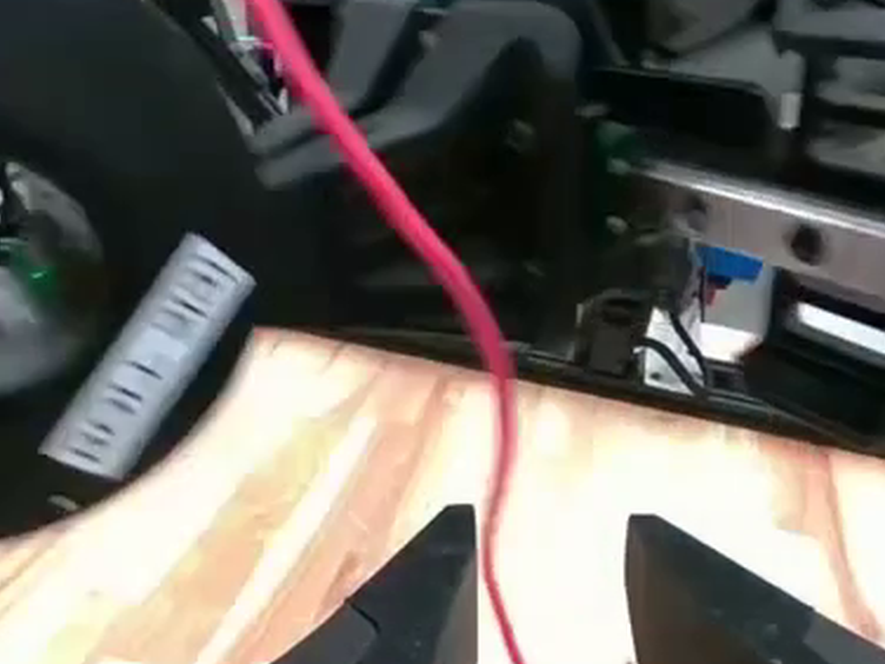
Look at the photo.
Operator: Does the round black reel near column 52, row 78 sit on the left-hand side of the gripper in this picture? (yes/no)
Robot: yes
